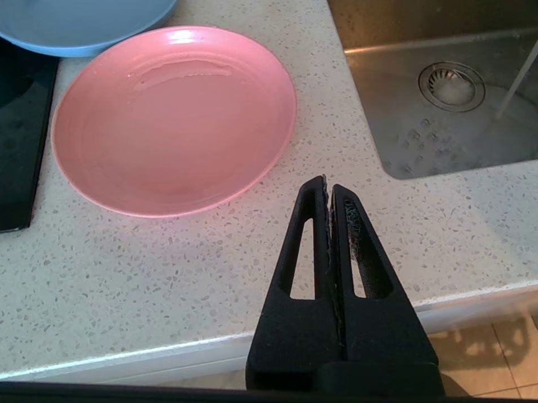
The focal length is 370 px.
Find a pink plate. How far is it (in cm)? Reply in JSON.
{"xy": [172, 123], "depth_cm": 33.8}
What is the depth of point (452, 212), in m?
0.28
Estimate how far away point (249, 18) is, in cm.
37.6
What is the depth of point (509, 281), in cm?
25.9
